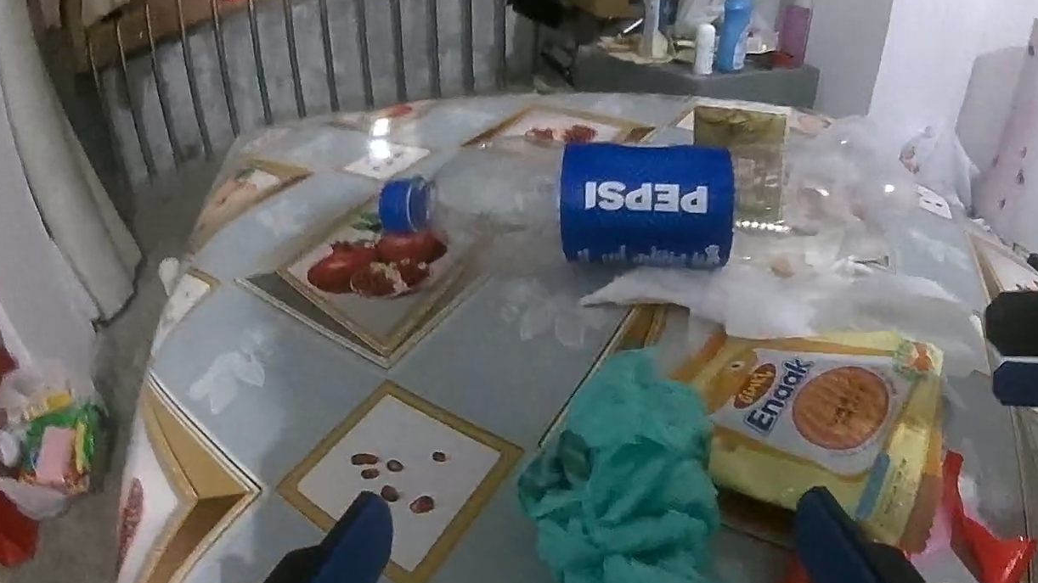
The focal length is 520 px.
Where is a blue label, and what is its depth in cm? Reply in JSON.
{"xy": [651, 207], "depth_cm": 22.5}
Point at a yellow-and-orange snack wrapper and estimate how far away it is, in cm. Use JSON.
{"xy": [844, 410], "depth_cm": 17.1}
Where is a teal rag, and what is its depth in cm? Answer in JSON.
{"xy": [623, 506], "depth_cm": 12.5}
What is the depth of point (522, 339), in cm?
23.5
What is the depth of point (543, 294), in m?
0.259
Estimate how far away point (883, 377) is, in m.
0.177
